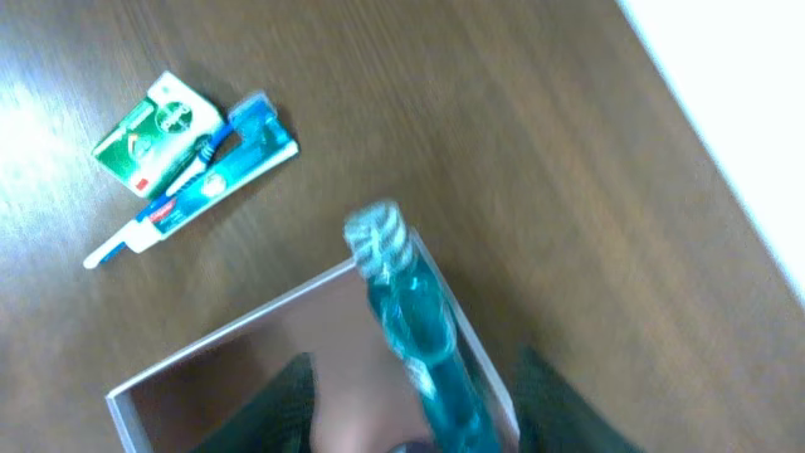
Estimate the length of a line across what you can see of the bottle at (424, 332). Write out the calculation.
Real span ≈ 3.7 cm
Edge pixels: (392, 348), (453, 319)
Apparent span = √((453 − 392)² + (348 − 319)²) = 68 px
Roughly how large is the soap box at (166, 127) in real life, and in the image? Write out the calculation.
Real span ≈ 8.6 cm
Edge pixels: (120, 179), (197, 94)
Apparent span = √((197 − 120)² + (179 − 94)²) = 115 px
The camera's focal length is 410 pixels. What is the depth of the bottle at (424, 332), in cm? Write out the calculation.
Distance = focal length × real span ÷ apparent span = 410 × 3.7 ÷ 68 = 22.3 cm
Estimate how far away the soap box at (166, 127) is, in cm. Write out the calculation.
Distance = focal length × real span ÷ apparent span = 410 × 8.6 ÷ 115 = 30.7 cm
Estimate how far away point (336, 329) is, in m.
0.319
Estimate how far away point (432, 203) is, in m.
0.343
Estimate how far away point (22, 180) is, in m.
0.324
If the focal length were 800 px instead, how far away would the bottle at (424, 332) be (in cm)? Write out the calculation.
Distance = focal length × real span ÷ apparent span = 800 × 3.7 ÷ 68 = 43.5 cm
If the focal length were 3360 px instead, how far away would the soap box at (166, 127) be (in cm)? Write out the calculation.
Distance = focal length × real span ÷ apparent span = 3360 × 8.6 ÷ 115 = 251.3 cm
